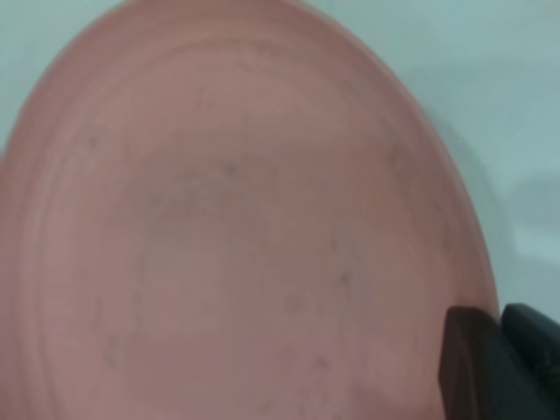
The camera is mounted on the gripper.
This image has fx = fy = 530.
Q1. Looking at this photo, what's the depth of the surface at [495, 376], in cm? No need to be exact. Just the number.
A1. 9

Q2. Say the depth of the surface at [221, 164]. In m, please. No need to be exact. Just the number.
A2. 0.17

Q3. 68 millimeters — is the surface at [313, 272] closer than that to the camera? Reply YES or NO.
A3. NO

